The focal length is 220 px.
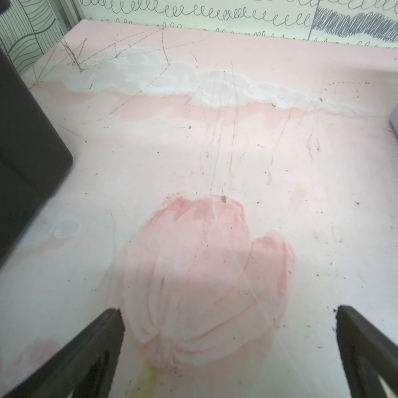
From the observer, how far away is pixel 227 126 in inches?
8.72

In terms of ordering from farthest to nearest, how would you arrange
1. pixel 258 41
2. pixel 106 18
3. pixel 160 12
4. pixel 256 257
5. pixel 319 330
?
pixel 106 18
pixel 160 12
pixel 258 41
pixel 256 257
pixel 319 330

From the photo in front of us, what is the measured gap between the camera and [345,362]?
84mm

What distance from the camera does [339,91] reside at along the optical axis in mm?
241

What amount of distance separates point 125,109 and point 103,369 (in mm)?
219

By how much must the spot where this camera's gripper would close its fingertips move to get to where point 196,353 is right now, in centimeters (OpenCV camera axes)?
(-1.4, 3.2, 3.2)

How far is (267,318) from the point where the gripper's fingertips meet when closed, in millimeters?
50

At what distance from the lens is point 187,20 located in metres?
0.37

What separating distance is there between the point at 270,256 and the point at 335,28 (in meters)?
0.37

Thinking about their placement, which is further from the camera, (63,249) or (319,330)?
(63,249)

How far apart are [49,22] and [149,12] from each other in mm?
154

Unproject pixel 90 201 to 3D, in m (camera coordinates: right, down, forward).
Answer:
(-0.082, 0.002, 0.187)

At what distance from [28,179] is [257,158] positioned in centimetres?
17.1

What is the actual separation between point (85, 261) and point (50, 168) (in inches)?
2.85

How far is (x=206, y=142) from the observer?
0.696 ft

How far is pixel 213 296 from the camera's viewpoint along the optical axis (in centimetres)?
14.1

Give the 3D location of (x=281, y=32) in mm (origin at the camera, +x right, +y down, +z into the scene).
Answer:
(134, -253, 342)

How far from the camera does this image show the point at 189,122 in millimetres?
228

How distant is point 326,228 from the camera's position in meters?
0.16

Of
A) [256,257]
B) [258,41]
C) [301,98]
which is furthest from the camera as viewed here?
[258,41]

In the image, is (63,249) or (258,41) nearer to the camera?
(63,249)

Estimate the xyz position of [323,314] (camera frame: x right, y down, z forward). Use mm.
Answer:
(76, 66, 128)

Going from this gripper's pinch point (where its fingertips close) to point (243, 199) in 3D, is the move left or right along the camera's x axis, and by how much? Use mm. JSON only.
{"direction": "right", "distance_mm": 23}

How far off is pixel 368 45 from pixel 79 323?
0.49m

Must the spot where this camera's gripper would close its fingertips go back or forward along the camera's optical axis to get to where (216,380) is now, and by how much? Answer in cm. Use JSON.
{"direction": "forward", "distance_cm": 2.5}

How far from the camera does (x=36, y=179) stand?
173 mm
